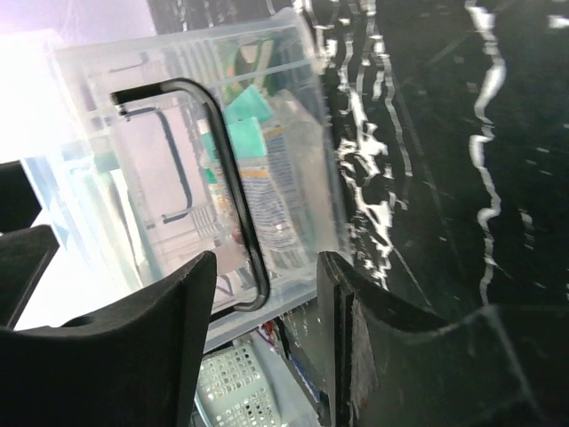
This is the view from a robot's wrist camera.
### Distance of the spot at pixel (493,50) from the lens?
9.3 centimeters

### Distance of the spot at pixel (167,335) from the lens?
8.1 centimeters

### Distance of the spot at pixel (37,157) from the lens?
13.8 centimeters

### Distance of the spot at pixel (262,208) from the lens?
18.7 centimeters

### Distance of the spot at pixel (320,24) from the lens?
16.1 centimeters

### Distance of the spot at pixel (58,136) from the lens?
13.4 centimeters

